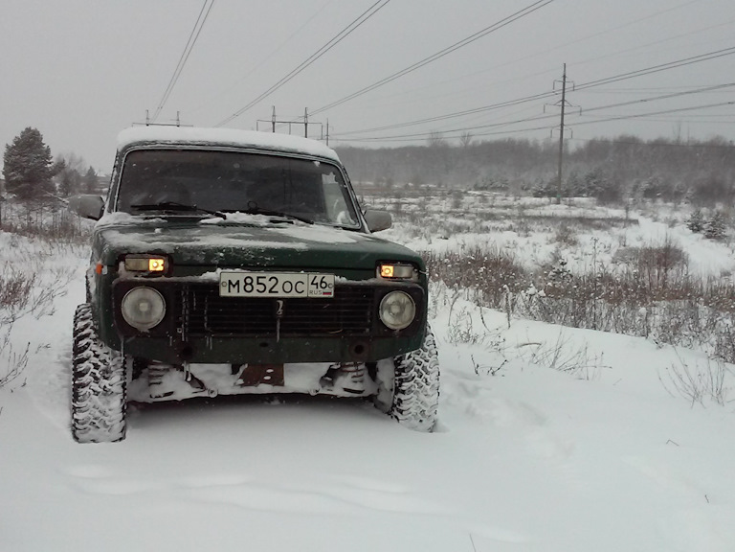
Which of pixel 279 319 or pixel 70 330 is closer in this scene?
pixel 279 319

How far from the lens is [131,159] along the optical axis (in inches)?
149

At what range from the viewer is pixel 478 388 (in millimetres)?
4097

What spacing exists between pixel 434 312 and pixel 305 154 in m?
4.27

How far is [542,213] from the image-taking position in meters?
36.9

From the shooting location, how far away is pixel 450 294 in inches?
377

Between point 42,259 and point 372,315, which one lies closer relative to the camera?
point 372,315

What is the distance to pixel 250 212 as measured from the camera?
3.63m

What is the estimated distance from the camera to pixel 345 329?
2.89 metres

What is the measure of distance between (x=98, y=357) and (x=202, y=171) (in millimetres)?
1492

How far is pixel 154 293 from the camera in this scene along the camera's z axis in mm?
2610

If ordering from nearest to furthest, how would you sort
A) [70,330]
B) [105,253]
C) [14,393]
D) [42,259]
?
[105,253] → [14,393] → [70,330] → [42,259]

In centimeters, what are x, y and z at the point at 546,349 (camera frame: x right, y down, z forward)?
(183, 75, 584)

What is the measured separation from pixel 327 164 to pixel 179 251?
194cm

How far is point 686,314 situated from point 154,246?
7.66 meters

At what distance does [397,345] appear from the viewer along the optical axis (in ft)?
9.78

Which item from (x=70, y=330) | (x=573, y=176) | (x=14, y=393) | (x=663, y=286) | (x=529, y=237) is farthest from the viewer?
(x=573, y=176)

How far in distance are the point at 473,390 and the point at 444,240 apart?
60.7 ft

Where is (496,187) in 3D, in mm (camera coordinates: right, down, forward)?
(16153, -11111, 71726)

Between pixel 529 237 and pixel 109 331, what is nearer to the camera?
pixel 109 331

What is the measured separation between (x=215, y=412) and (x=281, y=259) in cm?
109

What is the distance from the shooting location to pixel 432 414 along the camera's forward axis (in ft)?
10.7

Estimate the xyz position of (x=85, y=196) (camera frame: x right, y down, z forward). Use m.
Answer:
(-1.93, -0.54, 3.87)
